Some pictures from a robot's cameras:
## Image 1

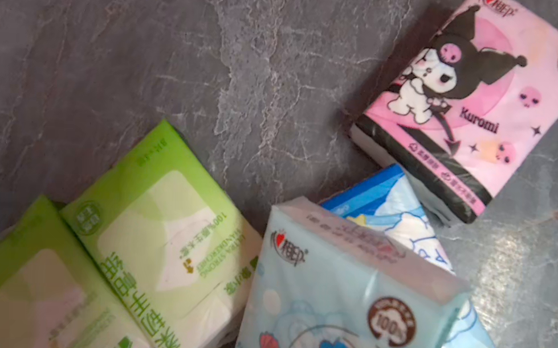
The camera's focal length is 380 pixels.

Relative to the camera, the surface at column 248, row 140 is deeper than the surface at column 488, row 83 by 2.9 cm.
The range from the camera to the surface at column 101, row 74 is 18.0 cm.
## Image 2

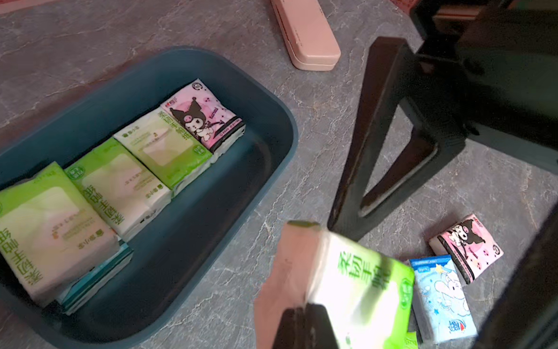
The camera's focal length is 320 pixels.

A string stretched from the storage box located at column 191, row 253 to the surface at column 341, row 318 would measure 22.0 cm.
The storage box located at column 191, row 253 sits 30.2 cm from the camera.
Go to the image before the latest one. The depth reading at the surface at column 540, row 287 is 15.5 cm.
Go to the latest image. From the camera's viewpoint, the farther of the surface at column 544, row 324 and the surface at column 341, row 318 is the surface at column 341, row 318.
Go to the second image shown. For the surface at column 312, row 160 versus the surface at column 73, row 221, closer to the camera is the surface at column 73, row 221.
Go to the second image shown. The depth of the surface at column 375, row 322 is 11.8 cm.
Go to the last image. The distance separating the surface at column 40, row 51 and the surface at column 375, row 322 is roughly 41.5 cm.
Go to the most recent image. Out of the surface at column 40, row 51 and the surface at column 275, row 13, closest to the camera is the surface at column 40, row 51.
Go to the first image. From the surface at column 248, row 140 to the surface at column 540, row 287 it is 13.0 cm.
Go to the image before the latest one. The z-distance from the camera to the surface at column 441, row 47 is 14.6 cm.
